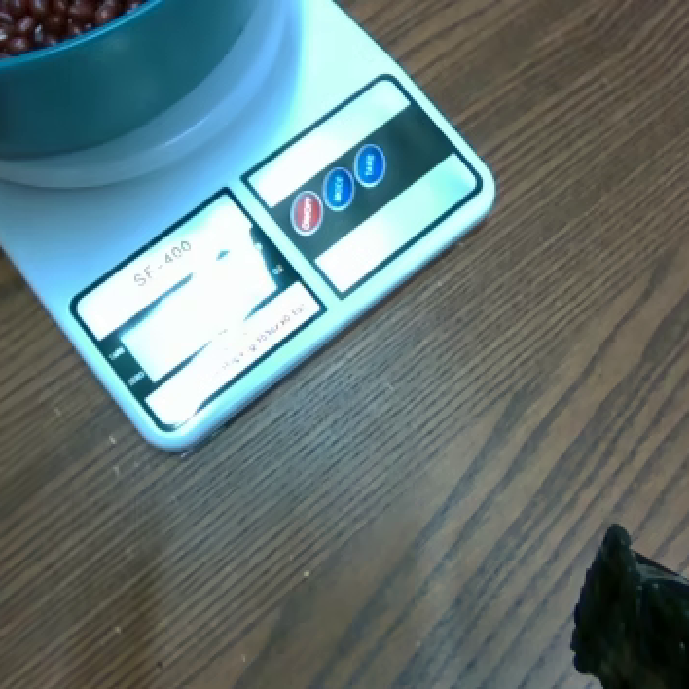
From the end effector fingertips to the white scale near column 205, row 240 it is 14 centimetres.
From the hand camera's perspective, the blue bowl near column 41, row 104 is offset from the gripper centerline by 6 centimetres up.
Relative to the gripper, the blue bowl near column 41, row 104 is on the left.
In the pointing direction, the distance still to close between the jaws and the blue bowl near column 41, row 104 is 10 centimetres.
